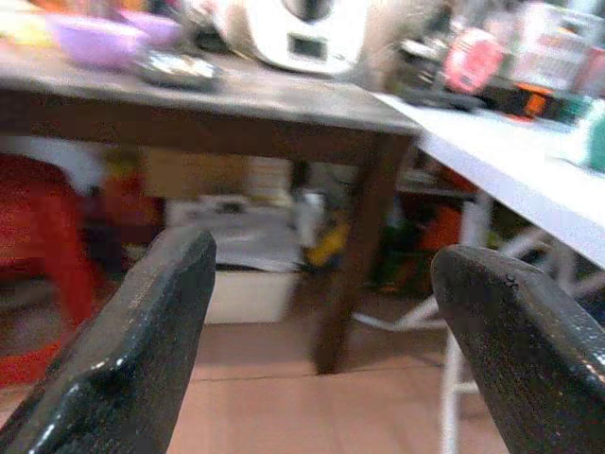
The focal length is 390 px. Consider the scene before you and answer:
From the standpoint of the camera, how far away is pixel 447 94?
36.61 inches

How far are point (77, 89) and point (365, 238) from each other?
1.971 feet

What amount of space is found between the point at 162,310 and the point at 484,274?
6.6cm

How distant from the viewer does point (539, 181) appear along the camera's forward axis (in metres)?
0.524

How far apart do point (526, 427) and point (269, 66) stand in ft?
3.525

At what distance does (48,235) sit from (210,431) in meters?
0.563

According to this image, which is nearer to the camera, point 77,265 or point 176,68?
point 176,68

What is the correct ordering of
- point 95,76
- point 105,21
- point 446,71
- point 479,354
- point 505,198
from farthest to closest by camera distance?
point 446,71 → point 105,21 → point 95,76 → point 505,198 → point 479,354

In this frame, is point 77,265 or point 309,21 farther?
point 309,21

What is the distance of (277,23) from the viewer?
968 mm

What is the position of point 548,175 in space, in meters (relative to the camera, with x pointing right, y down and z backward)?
(0.355, -0.075, -0.558)

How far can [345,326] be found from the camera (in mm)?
984

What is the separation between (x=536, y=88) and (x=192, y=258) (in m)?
1.175

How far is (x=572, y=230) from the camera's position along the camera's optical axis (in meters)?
0.436

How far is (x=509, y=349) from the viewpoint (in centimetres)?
7.4

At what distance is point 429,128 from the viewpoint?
71.7 cm

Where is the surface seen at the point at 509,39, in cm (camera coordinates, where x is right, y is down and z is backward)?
(57.6, -53.0, -107.5)

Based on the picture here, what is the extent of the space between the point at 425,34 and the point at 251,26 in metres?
0.502

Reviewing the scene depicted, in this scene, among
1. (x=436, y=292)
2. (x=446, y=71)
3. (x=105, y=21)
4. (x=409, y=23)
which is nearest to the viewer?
(x=436, y=292)

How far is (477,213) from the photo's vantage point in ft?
2.459

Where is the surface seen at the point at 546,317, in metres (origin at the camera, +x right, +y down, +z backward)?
(0.042, 0.016, -0.066)

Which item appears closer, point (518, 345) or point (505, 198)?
point (518, 345)

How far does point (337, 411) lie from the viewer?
963 millimetres
